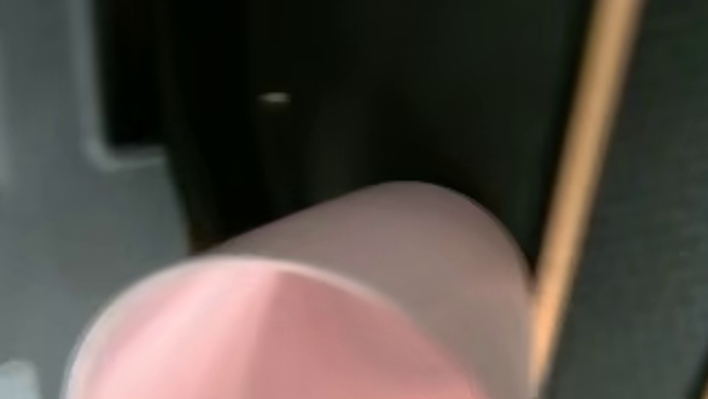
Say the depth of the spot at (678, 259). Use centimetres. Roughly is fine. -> 16cm
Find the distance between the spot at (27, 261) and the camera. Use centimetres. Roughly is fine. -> 15cm
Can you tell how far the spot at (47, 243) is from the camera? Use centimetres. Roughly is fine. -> 16cm
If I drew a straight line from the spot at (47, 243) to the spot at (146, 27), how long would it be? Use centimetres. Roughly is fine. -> 5cm
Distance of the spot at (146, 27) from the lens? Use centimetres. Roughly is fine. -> 16cm
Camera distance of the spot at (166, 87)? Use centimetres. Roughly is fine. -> 17cm
